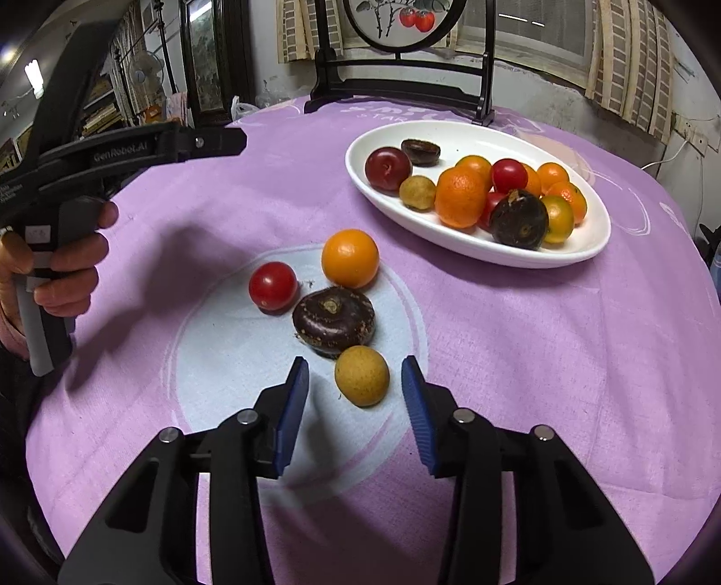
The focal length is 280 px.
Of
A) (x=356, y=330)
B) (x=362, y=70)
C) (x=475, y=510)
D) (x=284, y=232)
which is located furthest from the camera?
(x=362, y=70)

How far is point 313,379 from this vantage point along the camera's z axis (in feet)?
0.447

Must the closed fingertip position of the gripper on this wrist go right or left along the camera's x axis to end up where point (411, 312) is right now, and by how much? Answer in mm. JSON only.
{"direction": "right", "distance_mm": 30}

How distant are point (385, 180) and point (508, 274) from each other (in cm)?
11.8

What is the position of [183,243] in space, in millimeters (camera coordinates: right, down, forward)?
(-161, -47, 218)

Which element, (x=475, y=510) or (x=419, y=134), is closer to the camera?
(x=475, y=510)

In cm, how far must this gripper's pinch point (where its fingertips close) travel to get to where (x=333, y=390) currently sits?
1.8

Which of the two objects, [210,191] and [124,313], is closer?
[124,313]

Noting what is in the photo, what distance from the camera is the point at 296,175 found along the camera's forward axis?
27.5 centimetres

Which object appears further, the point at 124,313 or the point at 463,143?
the point at 463,143

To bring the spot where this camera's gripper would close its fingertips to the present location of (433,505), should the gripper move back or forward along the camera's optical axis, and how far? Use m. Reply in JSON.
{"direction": "back", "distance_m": 0.038}

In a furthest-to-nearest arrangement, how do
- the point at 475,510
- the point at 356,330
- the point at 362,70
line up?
the point at 362,70
the point at 356,330
the point at 475,510

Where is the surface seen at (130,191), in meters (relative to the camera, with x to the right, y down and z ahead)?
(-0.378, -0.171, 0.322)

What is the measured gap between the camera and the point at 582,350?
0.125m

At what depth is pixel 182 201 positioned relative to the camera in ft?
0.889

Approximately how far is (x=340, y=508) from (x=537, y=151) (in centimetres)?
38.2

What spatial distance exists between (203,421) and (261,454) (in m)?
0.082

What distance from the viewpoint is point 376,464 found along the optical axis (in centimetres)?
10.7

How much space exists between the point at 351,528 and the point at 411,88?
0.595 m

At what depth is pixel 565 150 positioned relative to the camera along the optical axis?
29.7 centimetres

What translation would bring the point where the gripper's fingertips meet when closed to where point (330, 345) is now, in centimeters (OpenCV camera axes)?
(-1.4, -1.2, 0.1)

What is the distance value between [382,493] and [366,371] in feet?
0.188

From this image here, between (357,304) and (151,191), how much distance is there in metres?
0.390

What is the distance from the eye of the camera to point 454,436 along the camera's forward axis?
70mm

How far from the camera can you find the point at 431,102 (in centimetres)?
41.1

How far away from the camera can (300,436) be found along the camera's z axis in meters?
0.118

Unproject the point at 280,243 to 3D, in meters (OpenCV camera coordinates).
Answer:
(-0.059, -0.039, 0.205)
